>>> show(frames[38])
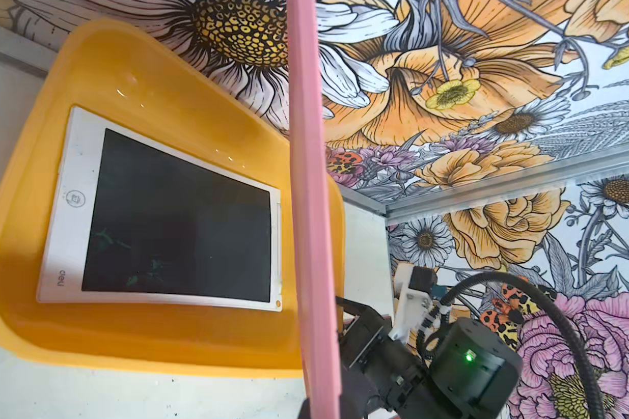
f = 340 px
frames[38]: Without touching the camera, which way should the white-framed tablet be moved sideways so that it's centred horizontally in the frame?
Right
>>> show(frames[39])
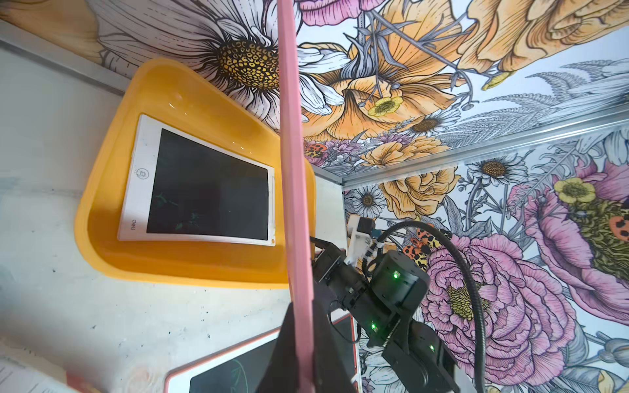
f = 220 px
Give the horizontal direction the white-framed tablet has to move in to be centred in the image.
Right
